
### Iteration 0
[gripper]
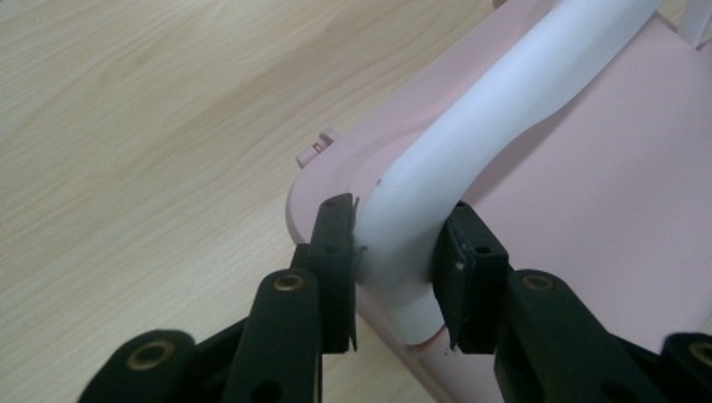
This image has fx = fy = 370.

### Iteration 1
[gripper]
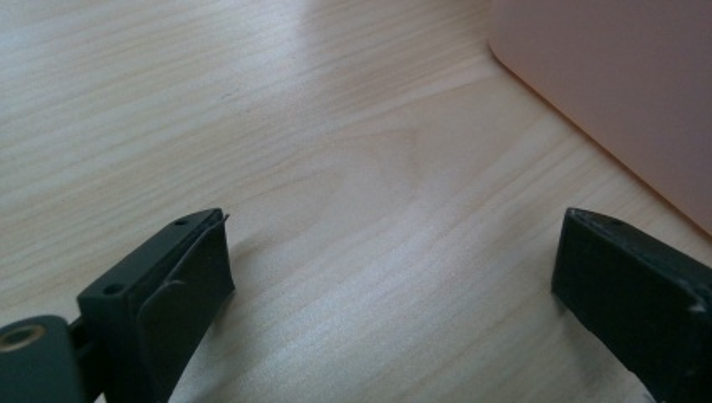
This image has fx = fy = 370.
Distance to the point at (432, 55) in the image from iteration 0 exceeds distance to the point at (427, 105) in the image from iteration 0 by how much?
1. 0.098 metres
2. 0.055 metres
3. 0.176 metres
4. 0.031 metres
3
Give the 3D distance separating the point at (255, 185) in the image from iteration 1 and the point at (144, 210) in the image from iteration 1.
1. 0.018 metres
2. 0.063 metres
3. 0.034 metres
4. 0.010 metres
3

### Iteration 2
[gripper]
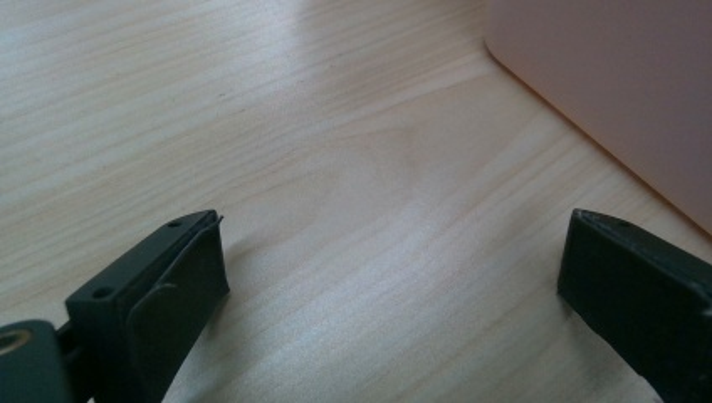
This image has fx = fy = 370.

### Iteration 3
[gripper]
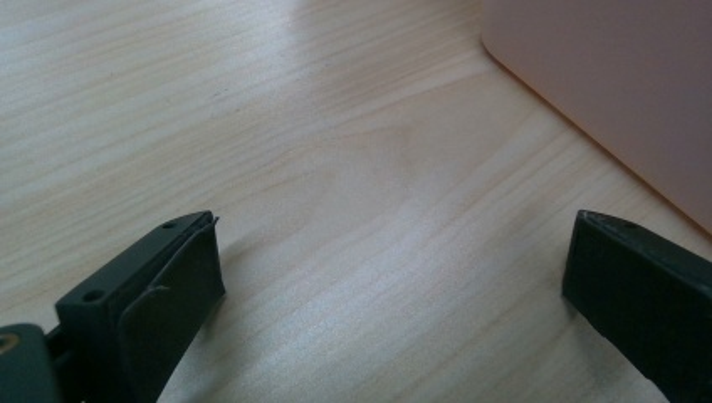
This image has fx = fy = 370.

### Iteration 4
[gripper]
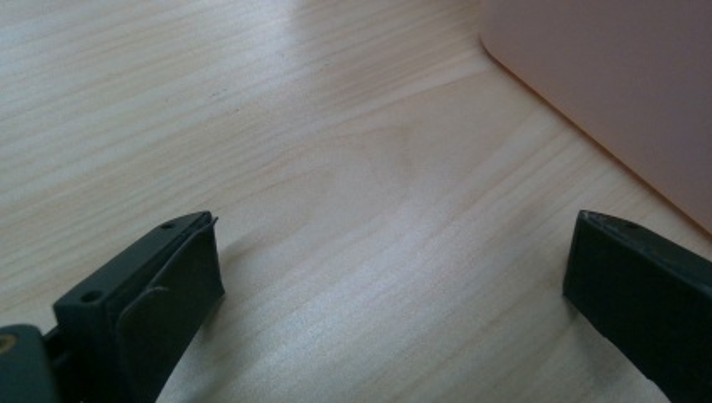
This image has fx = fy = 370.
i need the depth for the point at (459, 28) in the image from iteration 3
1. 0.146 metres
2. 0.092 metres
1
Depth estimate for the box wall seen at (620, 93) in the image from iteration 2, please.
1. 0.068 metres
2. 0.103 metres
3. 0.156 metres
2
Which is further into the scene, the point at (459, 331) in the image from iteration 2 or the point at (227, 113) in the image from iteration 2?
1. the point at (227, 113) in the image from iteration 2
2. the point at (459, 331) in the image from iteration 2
1
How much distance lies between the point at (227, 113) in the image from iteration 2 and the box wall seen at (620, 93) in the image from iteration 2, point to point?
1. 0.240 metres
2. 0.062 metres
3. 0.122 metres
3
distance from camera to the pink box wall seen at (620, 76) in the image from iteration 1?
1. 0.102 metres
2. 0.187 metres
1
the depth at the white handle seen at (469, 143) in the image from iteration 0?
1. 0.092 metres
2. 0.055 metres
1
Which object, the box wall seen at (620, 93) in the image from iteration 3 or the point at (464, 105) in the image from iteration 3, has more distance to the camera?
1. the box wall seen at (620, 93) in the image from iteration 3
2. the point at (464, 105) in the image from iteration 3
2
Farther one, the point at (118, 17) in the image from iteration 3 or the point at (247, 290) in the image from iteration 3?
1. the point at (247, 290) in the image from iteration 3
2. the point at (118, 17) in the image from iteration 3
2
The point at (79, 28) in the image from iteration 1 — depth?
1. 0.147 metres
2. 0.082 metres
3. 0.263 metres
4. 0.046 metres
1
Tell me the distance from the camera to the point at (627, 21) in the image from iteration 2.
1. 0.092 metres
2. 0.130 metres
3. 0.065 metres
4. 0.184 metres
1
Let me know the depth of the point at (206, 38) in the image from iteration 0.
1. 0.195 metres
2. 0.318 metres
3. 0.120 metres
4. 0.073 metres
2
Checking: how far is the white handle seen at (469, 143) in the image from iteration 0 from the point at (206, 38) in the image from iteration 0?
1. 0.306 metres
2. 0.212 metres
1
